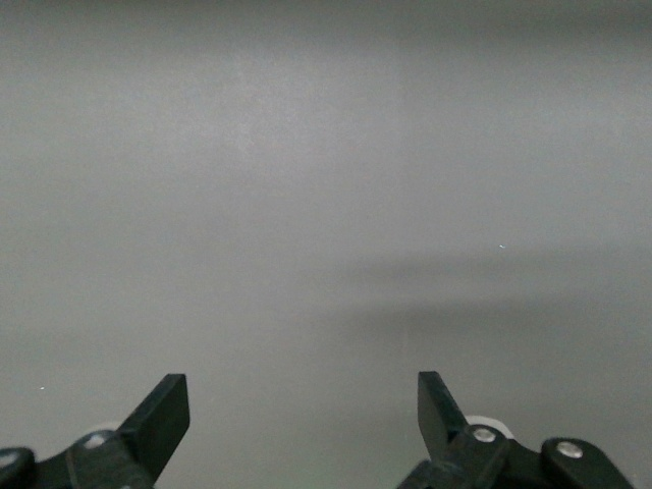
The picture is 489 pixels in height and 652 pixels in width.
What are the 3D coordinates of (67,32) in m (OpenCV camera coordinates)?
(-0.342, -0.283, 0.512)

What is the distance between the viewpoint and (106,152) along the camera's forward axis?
0.539m

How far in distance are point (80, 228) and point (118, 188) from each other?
83 mm

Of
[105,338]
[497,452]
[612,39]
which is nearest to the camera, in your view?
[497,452]

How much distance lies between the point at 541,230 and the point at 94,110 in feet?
2.076

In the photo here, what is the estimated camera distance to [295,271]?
0.563 meters

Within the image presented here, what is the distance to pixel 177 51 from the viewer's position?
20.18 inches

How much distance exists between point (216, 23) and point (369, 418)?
23.46 inches

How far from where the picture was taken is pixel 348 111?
52.1 cm

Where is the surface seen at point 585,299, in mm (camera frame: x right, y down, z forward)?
(366, 72, 560)

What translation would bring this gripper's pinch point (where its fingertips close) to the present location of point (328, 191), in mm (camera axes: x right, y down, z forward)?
(9, -141, 377)

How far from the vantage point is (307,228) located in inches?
21.70

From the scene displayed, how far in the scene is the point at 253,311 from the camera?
57.6 centimetres

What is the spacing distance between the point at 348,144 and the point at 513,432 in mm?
500

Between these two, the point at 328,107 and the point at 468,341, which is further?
the point at 468,341

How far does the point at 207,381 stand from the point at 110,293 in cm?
19.4

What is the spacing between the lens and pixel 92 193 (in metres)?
0.550

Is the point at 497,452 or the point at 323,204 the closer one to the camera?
the point at 497,452

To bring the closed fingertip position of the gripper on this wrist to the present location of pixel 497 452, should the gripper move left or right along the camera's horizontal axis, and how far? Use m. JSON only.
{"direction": "right", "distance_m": 0.052}

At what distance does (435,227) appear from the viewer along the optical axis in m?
0.546

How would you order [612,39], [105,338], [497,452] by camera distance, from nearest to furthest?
1. [497,452]
2. [612,39]
3. [105,338]

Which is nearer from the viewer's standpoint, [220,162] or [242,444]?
[220,162]

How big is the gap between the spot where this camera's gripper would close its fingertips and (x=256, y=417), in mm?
497

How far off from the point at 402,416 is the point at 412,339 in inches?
4.93

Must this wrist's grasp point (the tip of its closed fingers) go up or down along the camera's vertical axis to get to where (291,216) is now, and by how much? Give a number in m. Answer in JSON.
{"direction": "up", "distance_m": 0.107}

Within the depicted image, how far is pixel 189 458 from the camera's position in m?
0.626

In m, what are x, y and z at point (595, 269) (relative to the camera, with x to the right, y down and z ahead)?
(0.375, 0.029, 0.551)
